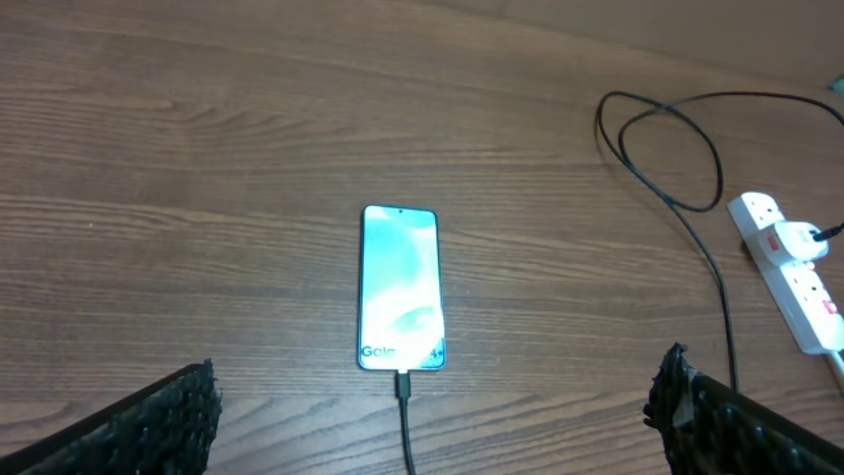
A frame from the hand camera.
Pushing the white adapter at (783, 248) leftward: does that bring it nearer the image centre?
Yes
Does dragging the white adapter leftward take it away from the middle of the image?
No
